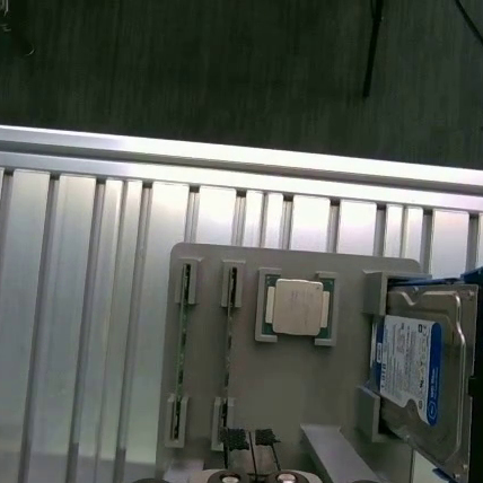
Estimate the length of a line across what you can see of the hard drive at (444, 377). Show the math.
Physical size ≈ 10.2 cm
Opposite edges: (438, 468), (452, 283)
Apparent size = √((452 − 438)² + (468 − 283)²) = 186 px
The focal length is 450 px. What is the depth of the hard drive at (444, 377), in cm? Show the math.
Distance from the camera = focal length × physical size / apparent size = 450 × 10.2 / 186 = 24.7 cm
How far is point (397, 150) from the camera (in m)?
1.24
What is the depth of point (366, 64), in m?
1.26
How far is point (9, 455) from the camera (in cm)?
36.4
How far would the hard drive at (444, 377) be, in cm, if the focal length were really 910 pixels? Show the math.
Distance from the camera = focal length × physical size / apparent size = 910 × 10.2 / 186 = 49.9 cm
